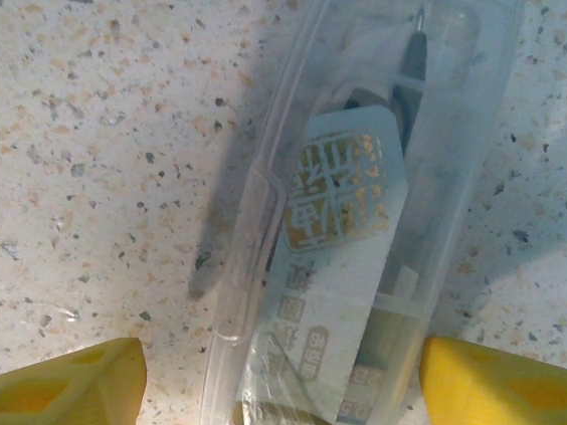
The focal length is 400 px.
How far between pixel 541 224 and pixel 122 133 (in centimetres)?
10.4

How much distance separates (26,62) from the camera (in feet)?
0.291

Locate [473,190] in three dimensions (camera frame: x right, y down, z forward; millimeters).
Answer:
(45, -5, 94)

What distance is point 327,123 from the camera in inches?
3.05

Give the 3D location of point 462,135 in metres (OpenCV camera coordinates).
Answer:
(0.041, -0.018, 0.091)

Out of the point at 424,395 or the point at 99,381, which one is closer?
the point at 99,381

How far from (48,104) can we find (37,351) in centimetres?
6.3

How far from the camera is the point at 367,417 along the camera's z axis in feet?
0.326

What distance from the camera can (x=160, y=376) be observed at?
102 mm

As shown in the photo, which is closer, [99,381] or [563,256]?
[99,381]

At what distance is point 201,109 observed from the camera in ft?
0.299

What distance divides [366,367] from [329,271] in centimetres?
3.0

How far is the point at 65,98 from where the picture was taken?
0.296ft

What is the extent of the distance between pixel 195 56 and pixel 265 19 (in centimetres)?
1.8

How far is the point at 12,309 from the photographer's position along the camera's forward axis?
0.099 metres

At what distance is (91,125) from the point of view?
0.091 metres

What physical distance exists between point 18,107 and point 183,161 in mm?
40

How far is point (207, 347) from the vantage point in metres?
0.101

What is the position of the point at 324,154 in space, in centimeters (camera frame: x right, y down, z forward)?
(0.8, -1.1, 7.8)

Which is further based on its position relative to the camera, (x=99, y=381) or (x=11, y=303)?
(x=11, y=303)

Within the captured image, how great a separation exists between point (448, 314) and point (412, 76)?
5.9cm
